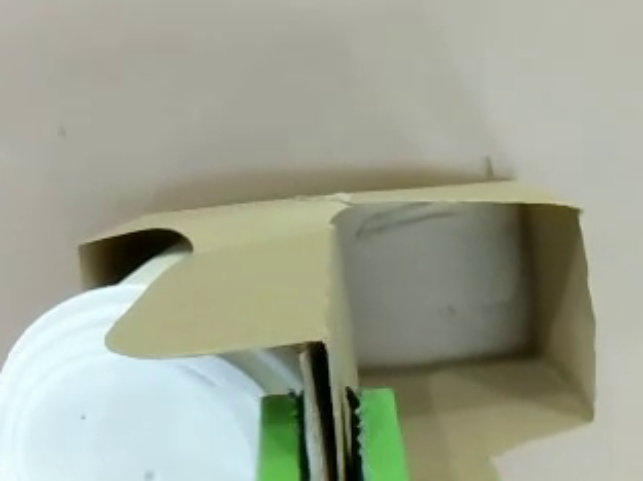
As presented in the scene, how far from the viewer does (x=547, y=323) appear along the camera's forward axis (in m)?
0.334

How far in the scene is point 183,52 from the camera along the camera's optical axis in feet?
1.079

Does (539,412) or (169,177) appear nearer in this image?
(539,412)

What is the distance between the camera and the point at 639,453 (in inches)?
14.13

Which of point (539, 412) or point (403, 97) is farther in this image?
point (403, 97)

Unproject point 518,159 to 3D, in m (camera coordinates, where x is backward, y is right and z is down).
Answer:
(-0.338, 0.092, -0.038)

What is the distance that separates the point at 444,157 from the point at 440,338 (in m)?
0.085

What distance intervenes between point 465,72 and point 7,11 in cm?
21.8

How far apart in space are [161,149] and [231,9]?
0.234ft

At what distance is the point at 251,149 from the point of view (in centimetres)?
33.5

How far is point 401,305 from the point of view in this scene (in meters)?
0.346

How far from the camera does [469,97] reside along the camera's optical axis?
13.15 inches

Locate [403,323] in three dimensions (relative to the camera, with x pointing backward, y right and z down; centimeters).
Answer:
(-34.7, 3.9, 3.9)

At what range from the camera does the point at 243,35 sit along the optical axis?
0.328m

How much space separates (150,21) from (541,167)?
0.632 ft

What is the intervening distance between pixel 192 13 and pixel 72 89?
0.066 m

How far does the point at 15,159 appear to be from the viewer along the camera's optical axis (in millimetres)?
333

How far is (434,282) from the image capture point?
1.131 feet

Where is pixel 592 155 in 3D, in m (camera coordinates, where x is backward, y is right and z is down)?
(-0.338, 0.129, -0.041)

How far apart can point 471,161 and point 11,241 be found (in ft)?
0.726
